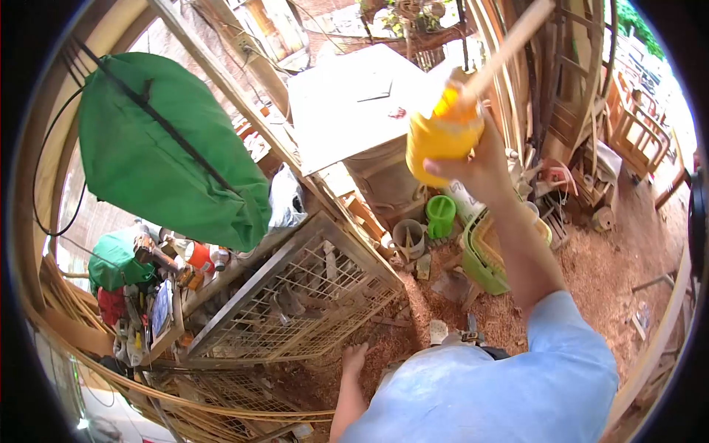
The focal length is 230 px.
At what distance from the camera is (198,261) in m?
0.516

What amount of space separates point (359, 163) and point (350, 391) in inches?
26.13

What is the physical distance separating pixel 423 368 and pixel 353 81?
2.257ft

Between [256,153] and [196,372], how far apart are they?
4.620ft

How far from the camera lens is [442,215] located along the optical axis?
948 millimetres

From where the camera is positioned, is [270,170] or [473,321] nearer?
[270,170]

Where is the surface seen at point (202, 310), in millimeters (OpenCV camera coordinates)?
(-862, 476, 947)

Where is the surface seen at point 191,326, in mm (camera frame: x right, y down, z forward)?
(-999, 609, 963)

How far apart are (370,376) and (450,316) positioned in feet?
2.086

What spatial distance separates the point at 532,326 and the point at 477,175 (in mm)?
252

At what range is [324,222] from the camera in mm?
535

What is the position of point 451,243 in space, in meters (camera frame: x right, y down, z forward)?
(0.618, 0.132, 1.452)

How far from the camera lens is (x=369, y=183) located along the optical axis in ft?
2.445

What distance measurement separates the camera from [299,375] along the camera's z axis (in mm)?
1322

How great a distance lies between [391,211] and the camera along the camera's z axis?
35.35 inches

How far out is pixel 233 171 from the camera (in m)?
0.245

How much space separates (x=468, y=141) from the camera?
0.223 metres

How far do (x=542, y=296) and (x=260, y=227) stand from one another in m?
0.488

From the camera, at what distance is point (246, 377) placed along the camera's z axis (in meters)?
1.259
